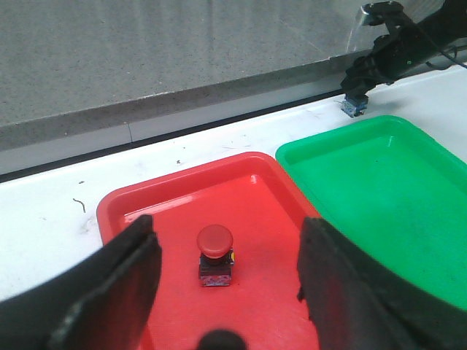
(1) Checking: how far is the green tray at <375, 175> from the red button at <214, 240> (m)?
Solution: 0.311
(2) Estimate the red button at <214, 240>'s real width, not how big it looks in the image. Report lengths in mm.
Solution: 36
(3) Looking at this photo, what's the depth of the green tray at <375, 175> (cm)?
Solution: 56.2
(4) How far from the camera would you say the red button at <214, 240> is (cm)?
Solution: 37.5
